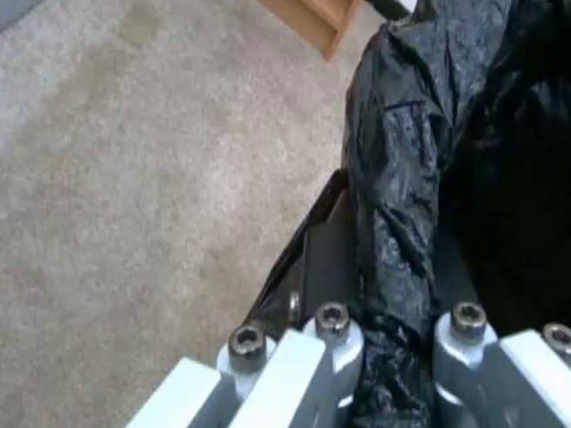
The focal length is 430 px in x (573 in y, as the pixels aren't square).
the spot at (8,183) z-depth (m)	0.47
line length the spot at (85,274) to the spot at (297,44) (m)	0.55
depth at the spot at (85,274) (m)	0.46
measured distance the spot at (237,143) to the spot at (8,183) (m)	0.28
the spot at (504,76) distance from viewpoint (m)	0.16
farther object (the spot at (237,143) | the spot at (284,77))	spot at (284,77)
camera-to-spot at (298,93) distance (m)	0.78
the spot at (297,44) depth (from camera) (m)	0.86
